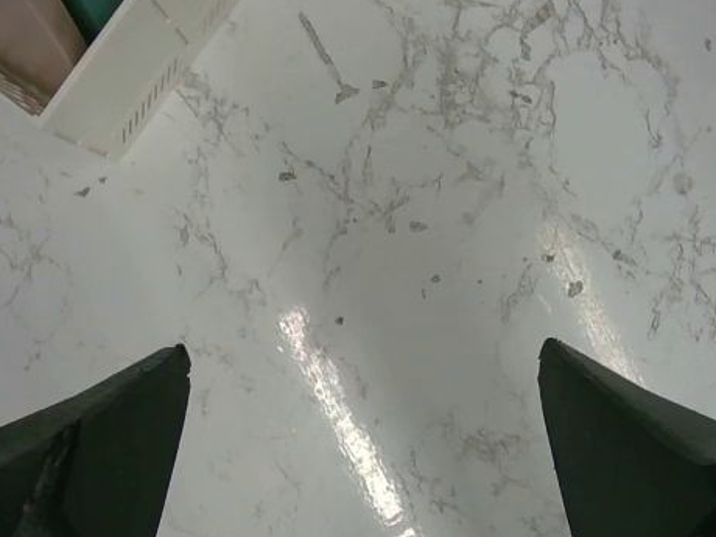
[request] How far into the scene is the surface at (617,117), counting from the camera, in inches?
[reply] Looks like 14.7 inches.
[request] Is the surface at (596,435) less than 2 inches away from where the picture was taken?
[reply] no
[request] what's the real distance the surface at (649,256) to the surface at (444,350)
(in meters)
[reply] Approximately 0.140 meters.
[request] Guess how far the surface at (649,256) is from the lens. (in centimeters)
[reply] 37.2 centimeters or so.
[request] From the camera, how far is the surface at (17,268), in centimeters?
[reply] Its depth is about 38.0 centimeters.
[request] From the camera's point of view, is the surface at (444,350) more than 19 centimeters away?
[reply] yes
